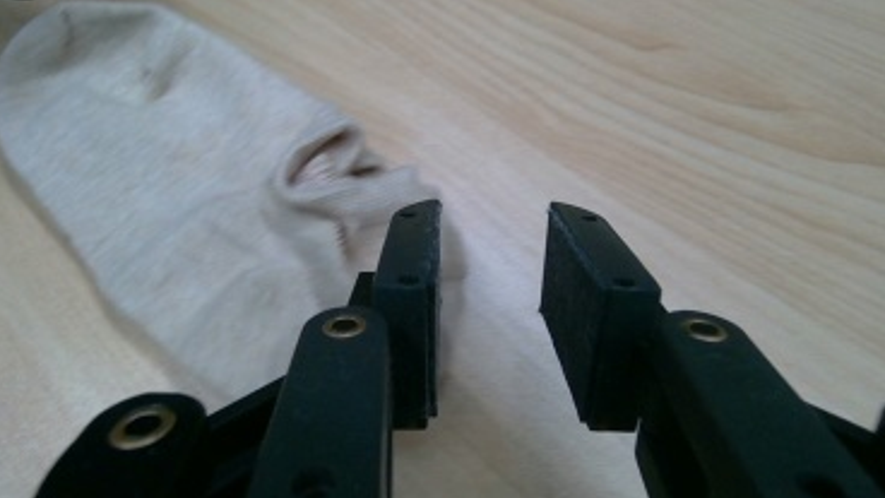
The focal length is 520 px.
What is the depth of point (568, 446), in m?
0.129
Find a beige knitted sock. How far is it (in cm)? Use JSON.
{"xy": [205, 179], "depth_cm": 16.1}
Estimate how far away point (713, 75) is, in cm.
20.3
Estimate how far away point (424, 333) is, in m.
0.076
